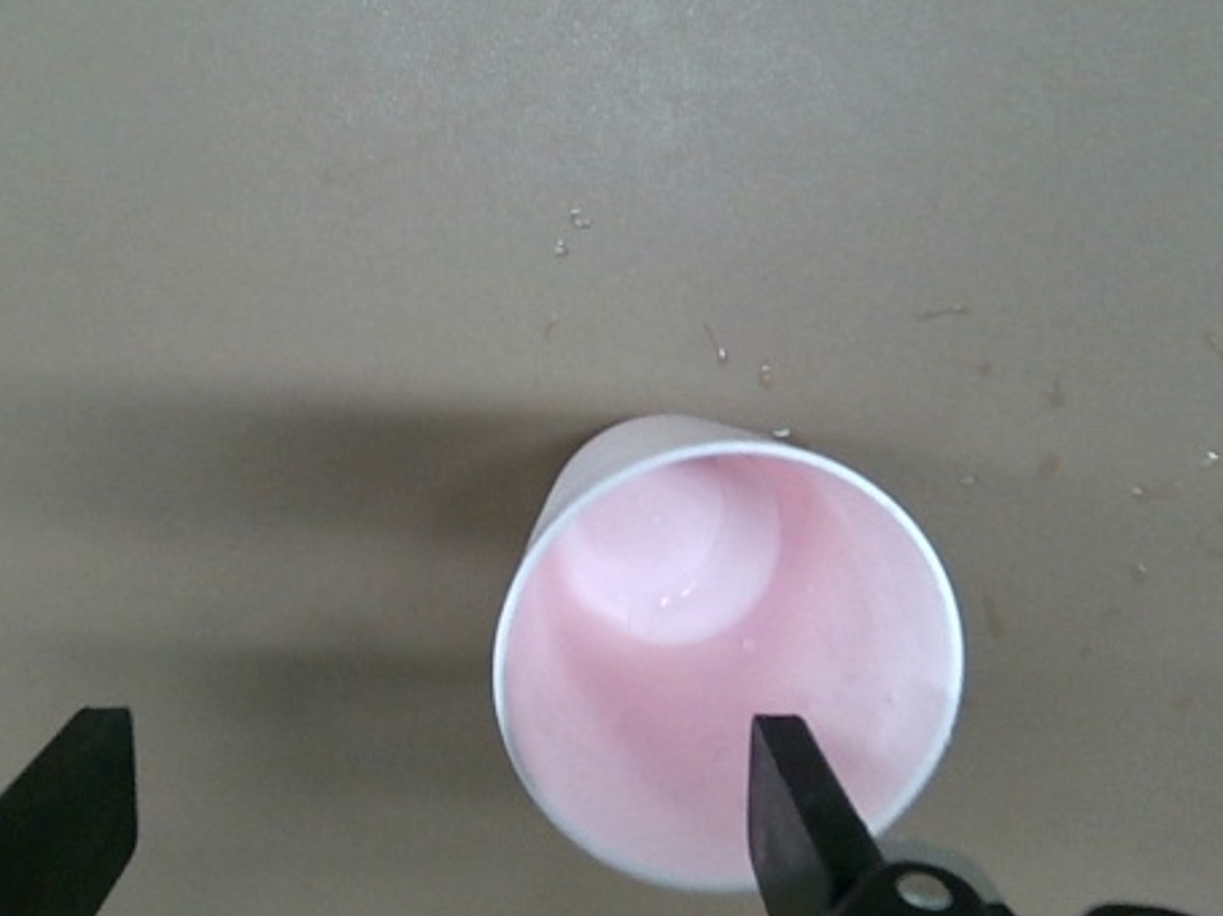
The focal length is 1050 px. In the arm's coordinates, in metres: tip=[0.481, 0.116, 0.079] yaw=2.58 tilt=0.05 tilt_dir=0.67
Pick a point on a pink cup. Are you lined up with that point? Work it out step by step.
Pink cup: at (715, 575)
Going straight down, the gripper lands at: (474, 556)
Offset right in the picture ≈ 0.056 m
Offset up in the picture ≈ -0.005 m
Picture right, in the arm's axes = (cos(yaw), sin(yaw)) = (cos(2.58), sin(2.58)) = (-0.846, 0.533)
Picture up, in the arm's axes = (-sin(yaw), cos(yaw)) = (-0.533, -0.846)
Move = offset right · picture right + offset up · picture up = 0.056 · (-0.846, 0.533) + (-0.005) · (-0.533, -0.846) = (-0.045, 0.034) m
New position = tip + move = (0.481, 0.116) + (-0.045, 0.034) = (0.436, 0.150) m
Length of the move = √((-0.045)² + 0.034²) = 0.056 m
Lined up (within 0.02 m)? 0.056 ≥ 0.02, so no
